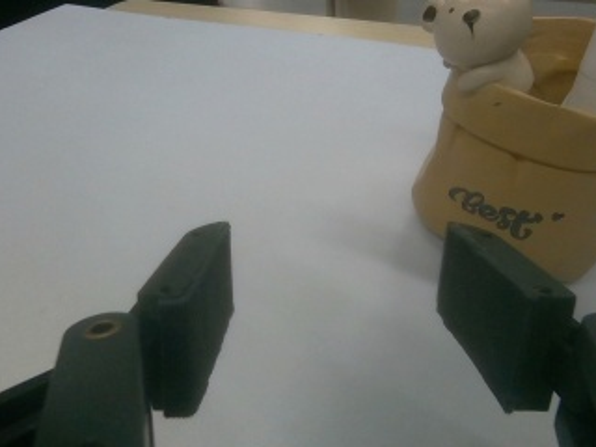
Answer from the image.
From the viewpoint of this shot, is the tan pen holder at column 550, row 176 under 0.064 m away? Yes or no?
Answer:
no
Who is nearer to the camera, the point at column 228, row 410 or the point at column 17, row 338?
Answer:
the point at column 228, row 410
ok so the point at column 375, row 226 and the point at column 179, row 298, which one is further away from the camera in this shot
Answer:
the point at column 375, row 226
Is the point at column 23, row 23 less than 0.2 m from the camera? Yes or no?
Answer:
no
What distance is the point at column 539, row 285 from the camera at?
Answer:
0.070 m
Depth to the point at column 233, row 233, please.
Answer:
0.204 m
